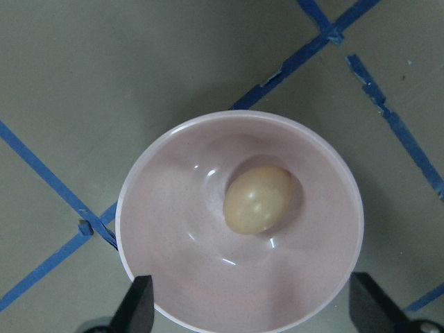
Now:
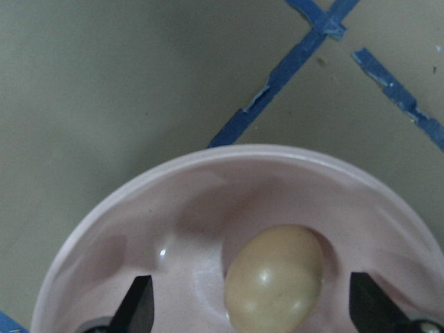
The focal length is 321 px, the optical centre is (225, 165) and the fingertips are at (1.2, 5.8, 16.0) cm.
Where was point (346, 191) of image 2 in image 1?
[318, 152]
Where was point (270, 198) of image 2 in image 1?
[267, 148]
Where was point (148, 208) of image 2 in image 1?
[187, 141]
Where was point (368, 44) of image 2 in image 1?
[358, 51]
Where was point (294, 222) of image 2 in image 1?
[281, 167]
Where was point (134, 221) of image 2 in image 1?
[178, 146]
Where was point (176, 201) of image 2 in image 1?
[206, 140]
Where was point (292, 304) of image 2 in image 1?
[265, 214]
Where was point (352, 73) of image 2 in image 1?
[343, 71]
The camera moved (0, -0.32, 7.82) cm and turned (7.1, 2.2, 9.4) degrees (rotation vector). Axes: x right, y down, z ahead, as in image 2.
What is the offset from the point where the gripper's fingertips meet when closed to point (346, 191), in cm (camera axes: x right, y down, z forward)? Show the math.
Match in image 1: (318, 152)
Lens distortion: small
Without the rotation = (318, 152) rotated by (-7.1, -2.2, -9.4) degrees = (305, 178)
Shift in x = 305 - 346 = -41 px
Pixels from centre = 305 - 225 = 80 px
Depth = (focal length × move right - pixels from centre × move ahead) / shift = (321 × 0 - 80 × 7.82) / (-41) = (0 - 625.6) / (-41) = -625.6 / (-41) = 15.3 cm
Right of the camera = (x - centre x) × depth / focal length = (346 - 225) × 15.3 / 321 = 5.8 cm
Down from the camera = (y - centre y) × depth / focal length = (191 - 165) × 15.3 / 321 = 1.2 cm
From the fingertips = (right, down, depth) - fingertips = (5.8, 1.2, 15.3) - (1.2, 5.8, 16.0) = (4.6, -4.6, -0.7) cm
Between the fingers? no
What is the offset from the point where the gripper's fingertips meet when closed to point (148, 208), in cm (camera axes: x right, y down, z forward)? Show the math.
Match in image 1: (187, 141)
Lens distortion: small
Without the rotation = (187, 141) rotated by (-7.1, -2.2, -9.4) degrees = (174, 188)
Shift in x = 174 - 148 = 26 px
Pixels from centre = 174 - 225 = -51 px
Depth = (focal length × move right - pixels from centre × move ahead) / shift = (321 × 0 - (-51) × 7.82) / 26 = (0 - (-398.82)) / 26 = 398.82 / 26 = 15.3 cm
Right of the camera = (x - centre x) × depth / focal length = (148 - 225) × 15.3 / 321 = -3.7 cm
Down from the camera = (y - centre y) × depth / focal length = (208 - 165) × 15.3 / 321 = 2.0 cm
From the fingertips = (right, down, depth) - fingertips = (-3.7, 2.0, 15.3) - (1.2, 5.8, 16.0) = (-4.9, -3.8, -0.7) cm
Between the fingers? no
